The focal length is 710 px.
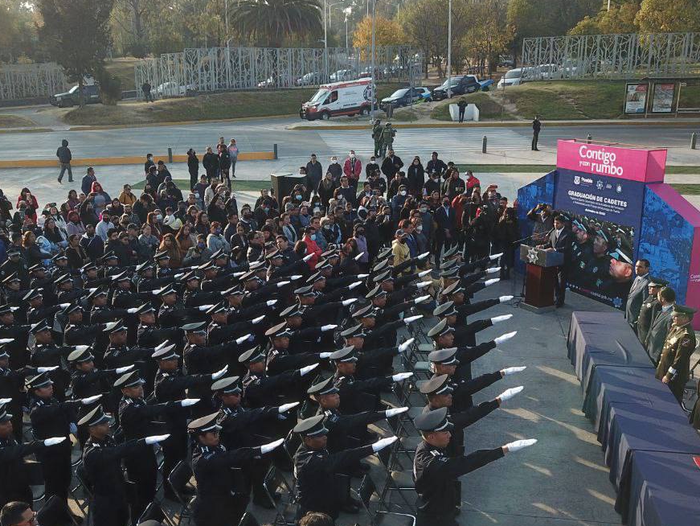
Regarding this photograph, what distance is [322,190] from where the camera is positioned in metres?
22.0

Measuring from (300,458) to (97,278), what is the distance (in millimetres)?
7604

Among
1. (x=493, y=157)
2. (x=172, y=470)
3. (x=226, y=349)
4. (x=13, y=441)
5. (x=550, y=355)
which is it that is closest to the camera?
(x=13, y=441)

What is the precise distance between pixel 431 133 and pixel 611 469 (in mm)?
36643

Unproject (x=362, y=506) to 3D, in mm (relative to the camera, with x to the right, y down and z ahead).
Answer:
(147, 2781, 8020)

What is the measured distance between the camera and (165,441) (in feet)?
26.5

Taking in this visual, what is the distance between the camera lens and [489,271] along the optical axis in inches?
479

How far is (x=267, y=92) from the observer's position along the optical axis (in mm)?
56162

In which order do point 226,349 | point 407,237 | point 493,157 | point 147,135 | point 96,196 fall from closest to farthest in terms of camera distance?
point 226,349 < point 407,237 < point 96,196 < point 493,157 < point 147,135

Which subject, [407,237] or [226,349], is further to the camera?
[407,237]

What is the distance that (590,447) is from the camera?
940cm

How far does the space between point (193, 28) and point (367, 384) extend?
76.6 metres

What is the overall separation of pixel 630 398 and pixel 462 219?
30.0 feet

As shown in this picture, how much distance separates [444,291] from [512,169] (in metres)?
20.9

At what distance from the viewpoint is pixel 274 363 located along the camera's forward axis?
8788mm

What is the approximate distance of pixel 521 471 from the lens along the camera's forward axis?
8.89 meters

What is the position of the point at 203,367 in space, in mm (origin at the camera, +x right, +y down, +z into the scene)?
(-1948, 1396, 9306)

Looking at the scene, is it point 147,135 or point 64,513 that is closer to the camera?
point 64,513

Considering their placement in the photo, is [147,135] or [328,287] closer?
[328,287]

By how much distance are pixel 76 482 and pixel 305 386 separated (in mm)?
3098

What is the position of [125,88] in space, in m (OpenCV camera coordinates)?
(-20.78, -16.16, 65.67)

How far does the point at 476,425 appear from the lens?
32.8 ft

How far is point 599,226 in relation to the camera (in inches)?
602
